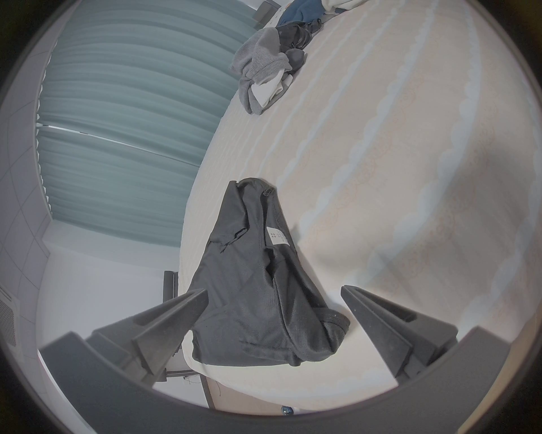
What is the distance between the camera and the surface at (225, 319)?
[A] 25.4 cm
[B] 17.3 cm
[A] 25.4 cm
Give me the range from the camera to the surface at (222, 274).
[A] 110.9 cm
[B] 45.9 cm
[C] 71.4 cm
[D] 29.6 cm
[D] 29.6 cm
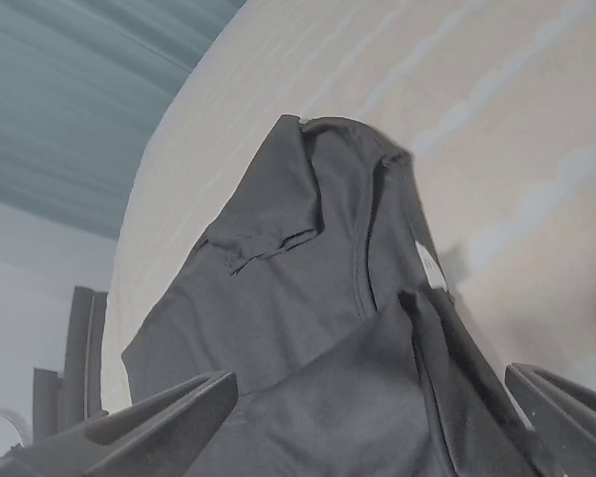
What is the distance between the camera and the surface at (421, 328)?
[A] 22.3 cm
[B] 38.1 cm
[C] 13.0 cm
[C] 13.0 cm
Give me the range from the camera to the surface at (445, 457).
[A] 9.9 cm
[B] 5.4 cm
[A] 9.9 cm
